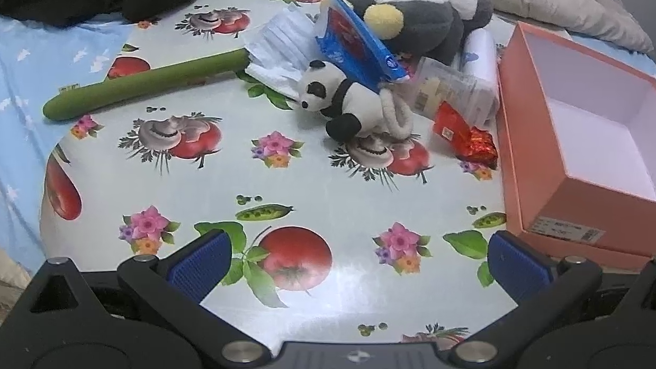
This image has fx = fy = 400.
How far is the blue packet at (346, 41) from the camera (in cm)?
52.0
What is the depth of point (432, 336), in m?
0.33
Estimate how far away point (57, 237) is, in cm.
26.0
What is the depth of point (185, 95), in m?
0.49
